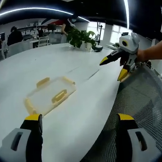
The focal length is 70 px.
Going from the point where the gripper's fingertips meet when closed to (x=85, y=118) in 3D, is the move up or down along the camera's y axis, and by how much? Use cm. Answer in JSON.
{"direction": "down", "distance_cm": 4.7}

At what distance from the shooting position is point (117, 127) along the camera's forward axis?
0.232 ft

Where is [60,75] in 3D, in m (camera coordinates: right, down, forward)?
(-0.096, -0.027, 0.322)

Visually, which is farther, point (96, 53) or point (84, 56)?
point (96, 53)

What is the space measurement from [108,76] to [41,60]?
45.4 cm

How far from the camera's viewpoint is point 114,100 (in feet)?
0.777

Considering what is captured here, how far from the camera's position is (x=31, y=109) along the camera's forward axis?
0.536ft

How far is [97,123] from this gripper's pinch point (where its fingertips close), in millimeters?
81

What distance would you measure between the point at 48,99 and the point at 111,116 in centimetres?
20.0

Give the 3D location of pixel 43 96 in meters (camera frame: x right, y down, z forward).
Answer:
(-0.126, 0.050, 0.212)

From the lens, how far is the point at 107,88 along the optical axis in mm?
282

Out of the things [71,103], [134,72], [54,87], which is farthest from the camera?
[134,72]

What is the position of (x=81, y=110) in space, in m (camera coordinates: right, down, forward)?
(0.001, 0.084, 0.190)

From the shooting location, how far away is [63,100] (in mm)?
212

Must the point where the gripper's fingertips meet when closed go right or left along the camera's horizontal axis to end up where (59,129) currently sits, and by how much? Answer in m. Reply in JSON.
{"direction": "left", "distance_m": 0.053}

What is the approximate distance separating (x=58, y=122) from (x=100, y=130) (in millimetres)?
108

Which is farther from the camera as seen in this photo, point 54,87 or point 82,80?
point 82,80

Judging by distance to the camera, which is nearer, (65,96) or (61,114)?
(61,114)

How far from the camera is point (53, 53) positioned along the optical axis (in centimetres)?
61.3

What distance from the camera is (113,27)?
145.24 inches

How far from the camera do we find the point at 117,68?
19.19 inches

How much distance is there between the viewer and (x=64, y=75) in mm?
326

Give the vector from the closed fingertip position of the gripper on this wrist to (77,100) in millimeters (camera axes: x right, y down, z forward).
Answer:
(-12, 8, 97)

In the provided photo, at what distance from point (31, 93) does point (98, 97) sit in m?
0.240

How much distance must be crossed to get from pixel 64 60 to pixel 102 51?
26.65 inches

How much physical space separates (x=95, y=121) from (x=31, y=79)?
1.016 feet

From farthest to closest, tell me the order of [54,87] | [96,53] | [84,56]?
[96,53] > [84,56] > [54,87]
